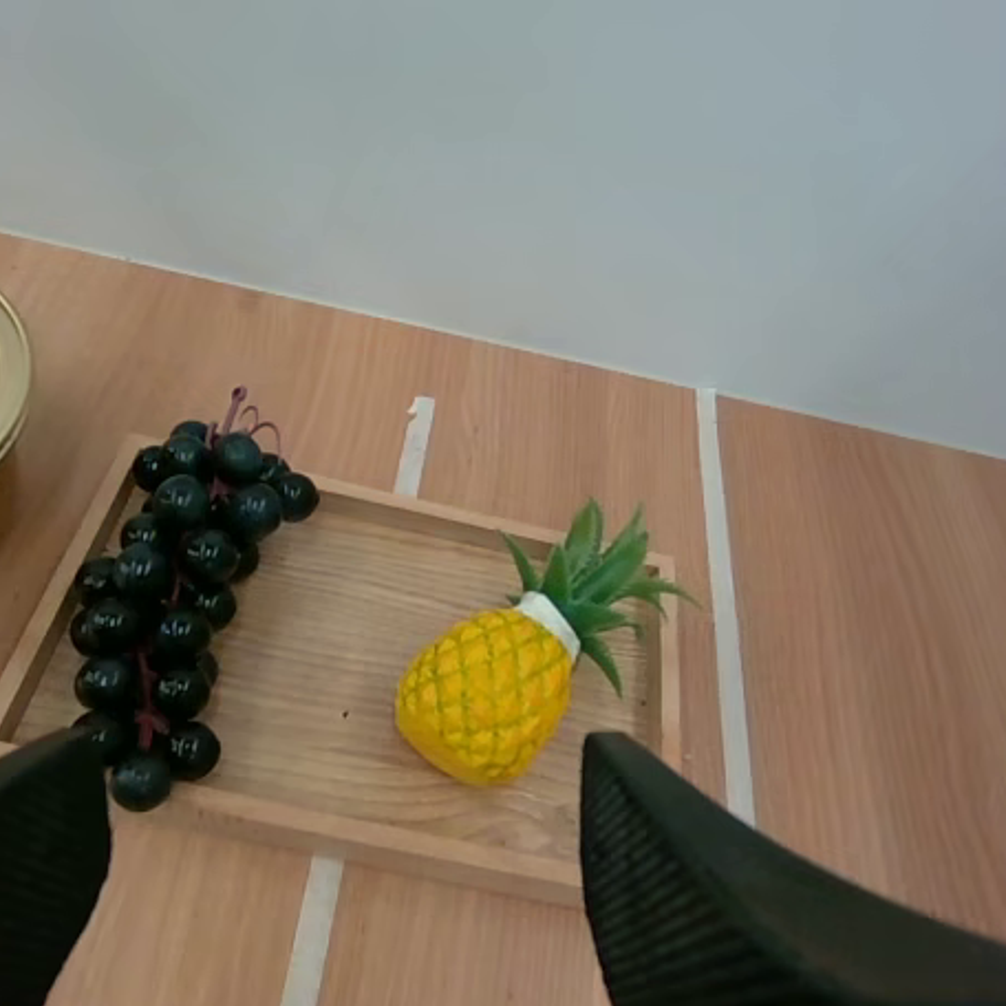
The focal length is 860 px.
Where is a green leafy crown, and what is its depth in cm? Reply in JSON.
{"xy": [583, 579], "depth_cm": 34.1}
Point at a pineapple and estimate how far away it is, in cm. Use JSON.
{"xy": [482, 700], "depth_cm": 29.9}
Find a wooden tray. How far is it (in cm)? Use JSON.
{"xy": [354, 585], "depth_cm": 38.5}
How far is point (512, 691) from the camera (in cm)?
30.2
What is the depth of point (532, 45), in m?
0.379
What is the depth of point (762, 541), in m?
0.455
